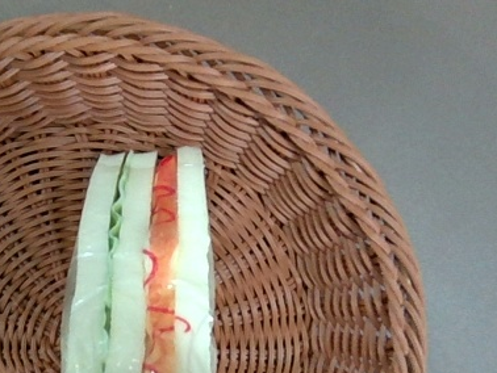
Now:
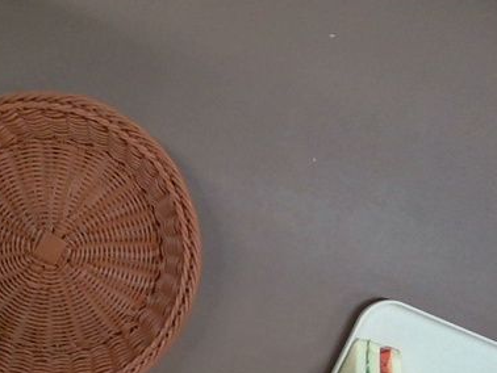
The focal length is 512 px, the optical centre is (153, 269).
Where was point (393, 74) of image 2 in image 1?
out of view
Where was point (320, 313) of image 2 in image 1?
out of view
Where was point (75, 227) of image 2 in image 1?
hidden
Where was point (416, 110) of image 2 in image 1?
out of view
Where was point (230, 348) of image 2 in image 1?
out of view
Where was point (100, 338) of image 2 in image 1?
out of view
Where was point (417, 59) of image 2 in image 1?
out of view
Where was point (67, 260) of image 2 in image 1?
out of view
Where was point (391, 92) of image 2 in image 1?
out of view
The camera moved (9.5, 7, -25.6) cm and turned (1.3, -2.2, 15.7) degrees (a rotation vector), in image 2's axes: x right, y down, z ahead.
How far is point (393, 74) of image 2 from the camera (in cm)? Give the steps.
Same point in image 1: out of view, so can't triangulate
Depth by eye ≈ 50.0 cm
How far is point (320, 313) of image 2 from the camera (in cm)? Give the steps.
Same point in image 1: out of view, so can't triangulate
Depth by eye ≈ 53.6 cm
